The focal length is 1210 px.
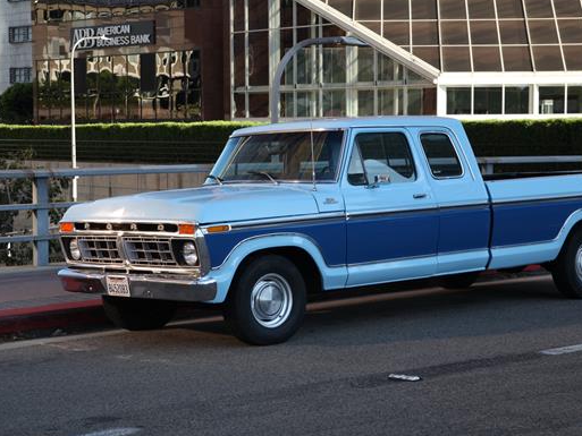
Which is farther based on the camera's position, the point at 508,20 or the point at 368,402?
the point at 508,20

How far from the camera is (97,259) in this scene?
10420mm

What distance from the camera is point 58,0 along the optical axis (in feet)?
248

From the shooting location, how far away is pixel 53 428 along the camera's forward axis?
23.7ft

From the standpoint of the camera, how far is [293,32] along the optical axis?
2186 inches

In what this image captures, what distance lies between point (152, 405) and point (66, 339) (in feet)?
9.87

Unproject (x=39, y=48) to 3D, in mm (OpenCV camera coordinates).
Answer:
(-16049, -10845, 77041)

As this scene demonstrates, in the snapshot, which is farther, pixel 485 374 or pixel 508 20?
pixel 508 20

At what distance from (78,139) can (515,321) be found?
2125 inches

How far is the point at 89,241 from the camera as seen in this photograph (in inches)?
413

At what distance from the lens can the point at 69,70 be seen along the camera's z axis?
7396 cm

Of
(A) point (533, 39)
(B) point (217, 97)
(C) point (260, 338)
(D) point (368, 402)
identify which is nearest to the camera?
(D) point (368, 402)

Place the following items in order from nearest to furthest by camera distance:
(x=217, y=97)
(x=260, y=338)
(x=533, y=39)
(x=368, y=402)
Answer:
(x=368, y=402)
(x=260, y=338)
(x=533, y=39)
(x=217, y=97)

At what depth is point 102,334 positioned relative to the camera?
429 inches

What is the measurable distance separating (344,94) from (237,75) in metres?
8.31

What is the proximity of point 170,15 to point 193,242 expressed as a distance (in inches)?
2289

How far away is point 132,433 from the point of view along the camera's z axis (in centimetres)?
705

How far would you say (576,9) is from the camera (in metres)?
49.3

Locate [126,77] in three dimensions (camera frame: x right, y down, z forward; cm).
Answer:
(-937, -801, 6880)

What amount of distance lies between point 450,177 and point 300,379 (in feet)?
12.0

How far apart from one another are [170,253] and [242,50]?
168 feet

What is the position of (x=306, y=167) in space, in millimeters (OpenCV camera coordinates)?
(143, -459, 10848)

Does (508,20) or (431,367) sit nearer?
(431,367)
